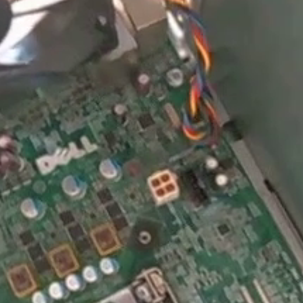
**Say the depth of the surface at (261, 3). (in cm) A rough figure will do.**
17 cm.

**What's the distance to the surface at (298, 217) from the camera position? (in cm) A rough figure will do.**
23 cm.

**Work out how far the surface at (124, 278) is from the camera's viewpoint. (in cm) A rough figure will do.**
22 cm.

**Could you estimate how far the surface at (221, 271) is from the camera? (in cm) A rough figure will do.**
23 cm.

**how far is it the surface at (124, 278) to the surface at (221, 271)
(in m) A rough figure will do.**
0.04 m.

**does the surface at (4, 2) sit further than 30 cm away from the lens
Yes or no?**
No.

